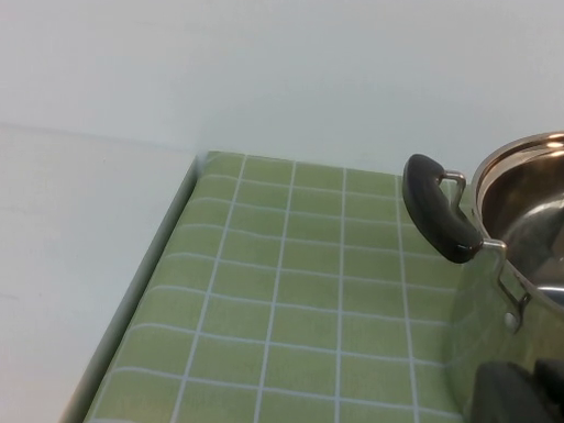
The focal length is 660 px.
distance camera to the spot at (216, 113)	675 millimetres
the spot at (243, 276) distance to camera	536 millimetres
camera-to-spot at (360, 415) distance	423 millimetres
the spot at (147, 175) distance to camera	658 millimetres
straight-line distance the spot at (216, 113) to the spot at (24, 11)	201 millimetres
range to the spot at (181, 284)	521 millimetres
